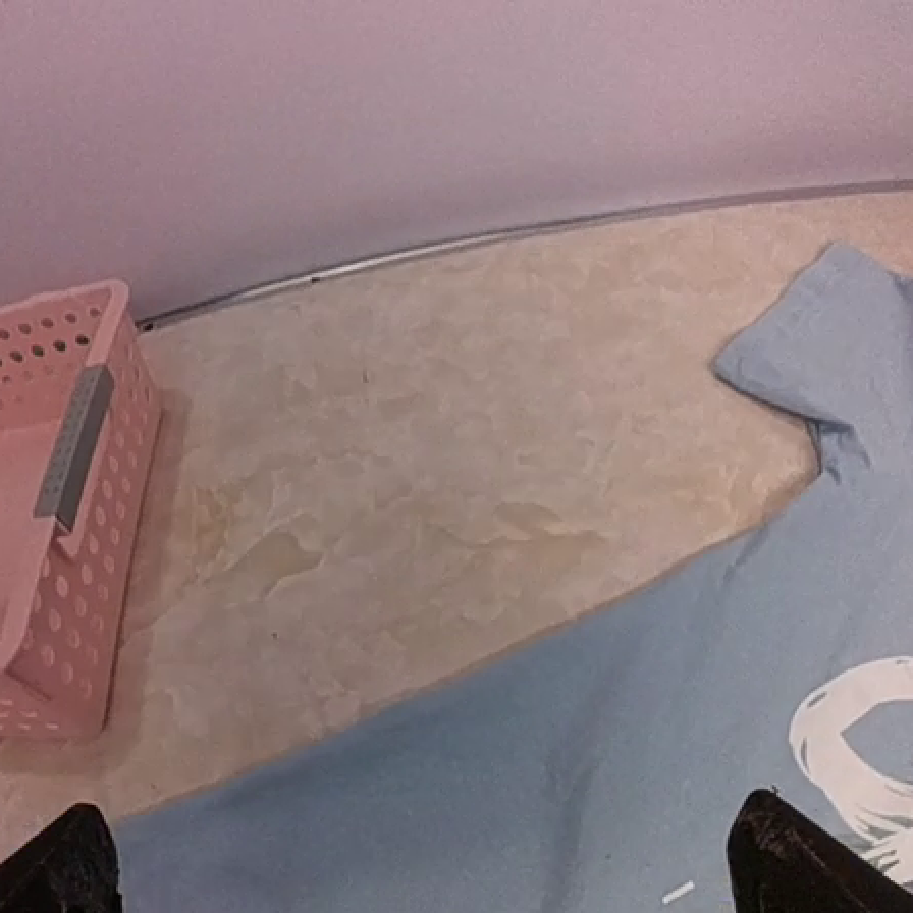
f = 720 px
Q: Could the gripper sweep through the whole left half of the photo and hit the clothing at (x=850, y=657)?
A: no
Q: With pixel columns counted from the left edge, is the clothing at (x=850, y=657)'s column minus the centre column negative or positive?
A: positive
